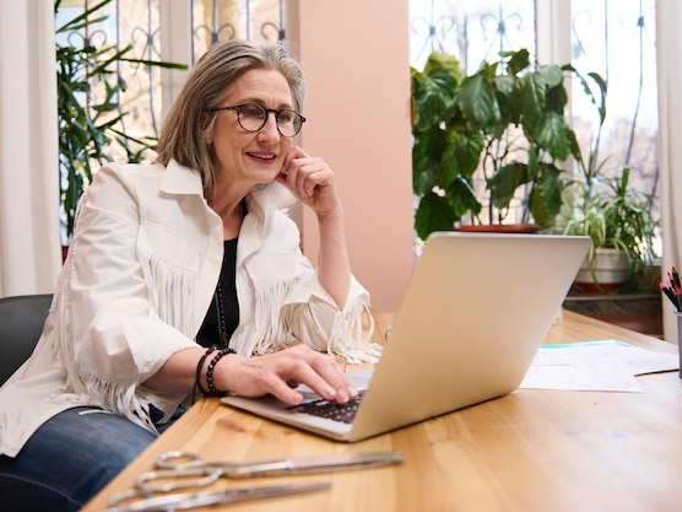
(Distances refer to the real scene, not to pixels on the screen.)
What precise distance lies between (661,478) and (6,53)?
224 centimetres

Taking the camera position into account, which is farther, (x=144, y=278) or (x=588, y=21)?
(x=588, y=21)

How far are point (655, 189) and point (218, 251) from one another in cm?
234

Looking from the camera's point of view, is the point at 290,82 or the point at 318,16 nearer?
the point at 290,82

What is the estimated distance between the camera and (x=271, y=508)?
1.57 ft

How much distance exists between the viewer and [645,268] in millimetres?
2848

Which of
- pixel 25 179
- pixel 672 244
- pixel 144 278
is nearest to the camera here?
pixel 144 278

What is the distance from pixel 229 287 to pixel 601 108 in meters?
2.06

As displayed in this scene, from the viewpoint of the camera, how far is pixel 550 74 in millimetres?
2637

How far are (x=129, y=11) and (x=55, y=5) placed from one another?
1.62 ft

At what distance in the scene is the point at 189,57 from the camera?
9.69ft

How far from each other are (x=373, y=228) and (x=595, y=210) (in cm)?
99

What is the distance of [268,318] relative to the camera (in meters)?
1.34

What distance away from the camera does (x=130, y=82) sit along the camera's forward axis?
2.98m

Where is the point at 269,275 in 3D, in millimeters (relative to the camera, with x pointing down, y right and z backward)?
(41, -150, -1384)

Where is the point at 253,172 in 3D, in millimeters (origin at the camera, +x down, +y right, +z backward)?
(-171, -180, -1358)

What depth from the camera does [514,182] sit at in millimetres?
2698

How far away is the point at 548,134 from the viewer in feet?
8.62

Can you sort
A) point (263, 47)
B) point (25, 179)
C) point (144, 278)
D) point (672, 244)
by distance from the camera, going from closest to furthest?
point (144, 278), point (263, 47), point (25, 179), point (672, 244)

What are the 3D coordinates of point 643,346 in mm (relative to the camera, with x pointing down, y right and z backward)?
(170, 566, -1248)

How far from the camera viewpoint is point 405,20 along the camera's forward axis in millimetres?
2424

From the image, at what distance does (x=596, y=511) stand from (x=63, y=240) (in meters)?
2.73
